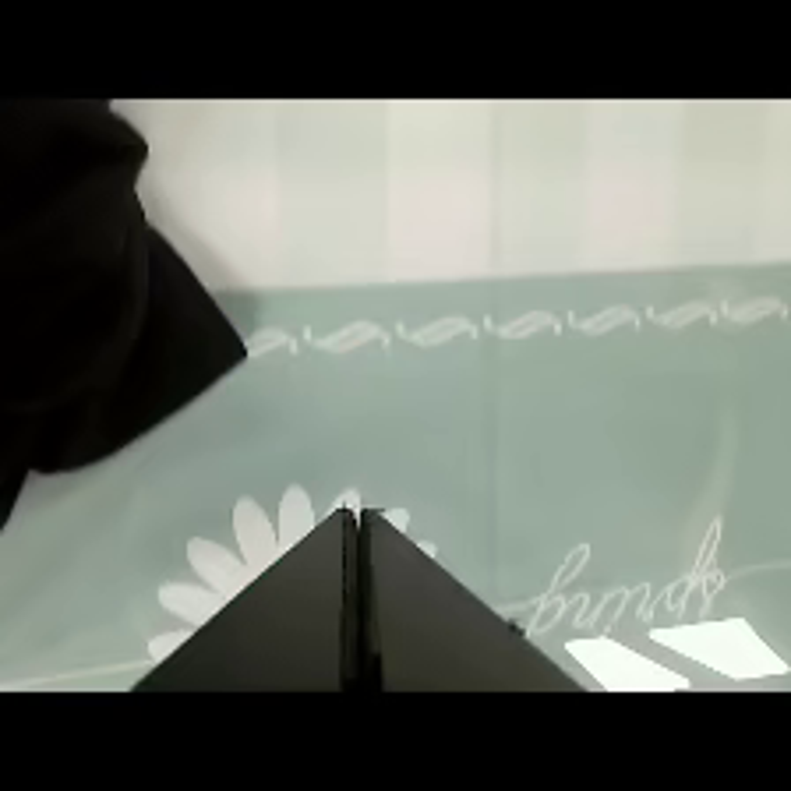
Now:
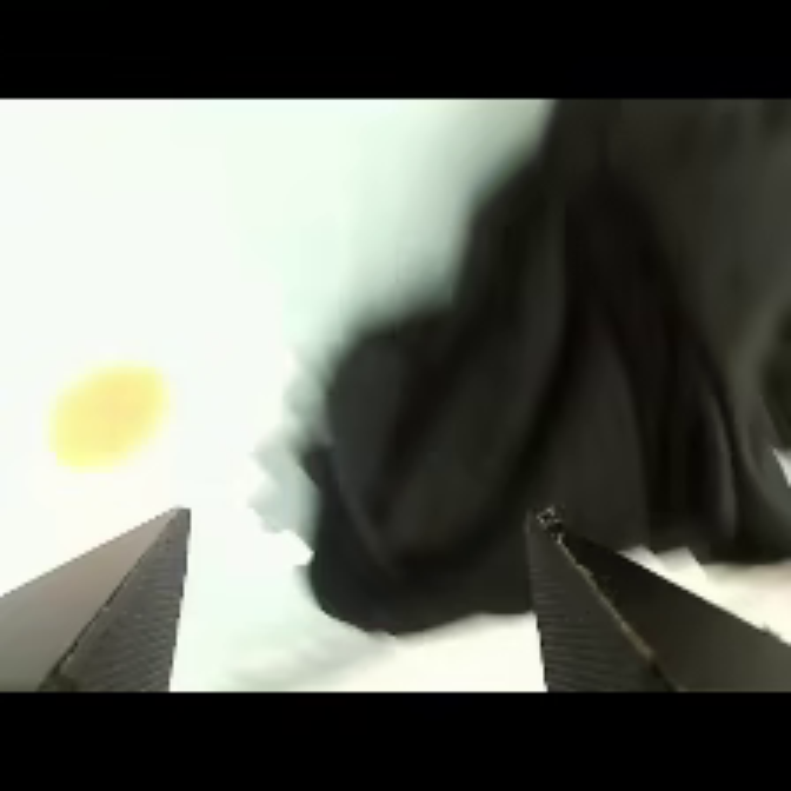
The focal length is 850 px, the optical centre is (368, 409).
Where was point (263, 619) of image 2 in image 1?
out of view
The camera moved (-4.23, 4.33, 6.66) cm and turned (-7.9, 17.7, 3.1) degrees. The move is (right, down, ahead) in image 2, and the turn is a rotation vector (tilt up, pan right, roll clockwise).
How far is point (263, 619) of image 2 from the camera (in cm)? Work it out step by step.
Match in image 1: out of view, so can't triangulate
Depth by eye ~ 31.0 cm
